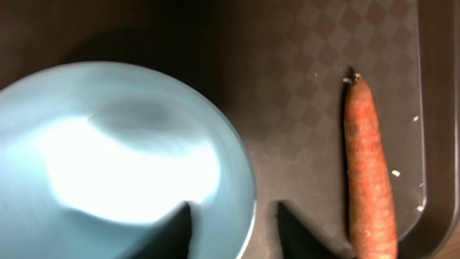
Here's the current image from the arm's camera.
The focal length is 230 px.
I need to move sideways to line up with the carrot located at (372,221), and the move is 0.09m right.
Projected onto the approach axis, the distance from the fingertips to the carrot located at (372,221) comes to 0.03m.
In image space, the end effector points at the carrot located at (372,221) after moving down.
